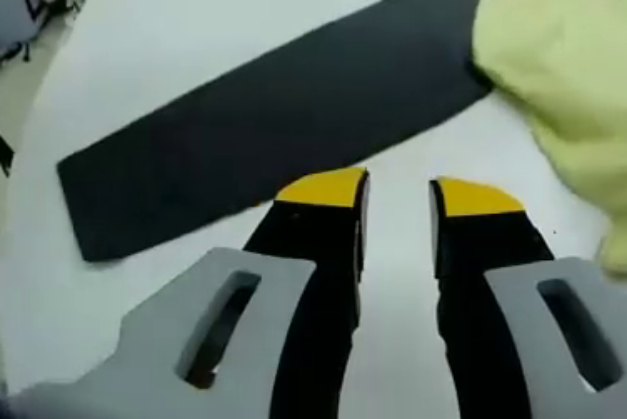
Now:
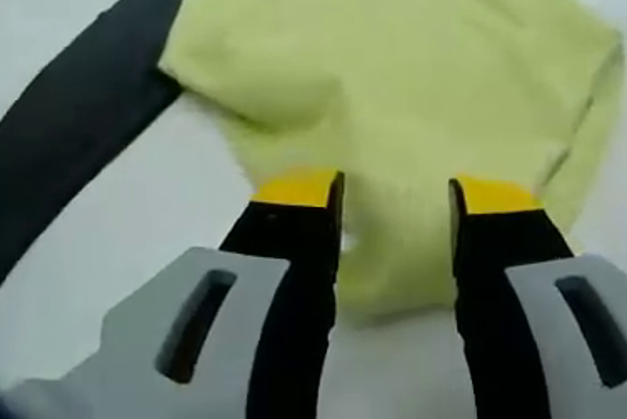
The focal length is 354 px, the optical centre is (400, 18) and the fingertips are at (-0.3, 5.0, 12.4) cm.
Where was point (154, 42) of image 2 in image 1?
[462, 40]
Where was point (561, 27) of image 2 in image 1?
out of view
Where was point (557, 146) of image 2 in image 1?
out of view
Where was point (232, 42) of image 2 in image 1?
[547, 61]
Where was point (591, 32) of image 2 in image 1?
out of view
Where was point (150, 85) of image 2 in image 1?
[466, 76]
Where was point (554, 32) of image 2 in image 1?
out of view
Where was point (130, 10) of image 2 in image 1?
[425, 3]
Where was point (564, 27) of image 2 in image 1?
out of view
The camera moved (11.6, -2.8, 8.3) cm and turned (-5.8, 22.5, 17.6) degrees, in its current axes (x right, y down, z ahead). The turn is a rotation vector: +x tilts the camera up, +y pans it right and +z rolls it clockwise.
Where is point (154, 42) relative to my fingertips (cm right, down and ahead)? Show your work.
In image 1: (462, 40)
Lens distortion: too large to triangulate
Depth ≈ 21.6 cm
Right of the camera ≈ -18.3 cm
Down from the camera ≈ 1.8 cm
Offset = (right, down, depth) - fingertips = (-18.3, 1.8, 21.6) - (-0.3, 5.0, 12.4) = (-18.0, -3.2, 9.2) cm
Between the fingers? no
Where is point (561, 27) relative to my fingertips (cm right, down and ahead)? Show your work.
In image 1: out of view, so can't triangulate
Depth ≈ 27.4 cm
Right of the camera ≈ 13.4 cm
Down from the camera ≈ 0.8 cm
Offset = (right, down, depth) - fingertips = (13.4, 0.8, 27.4) - (-0.3, 5.0, 12.4) = (13.7, -4.2, 15.0) cm
Between the fingers? no
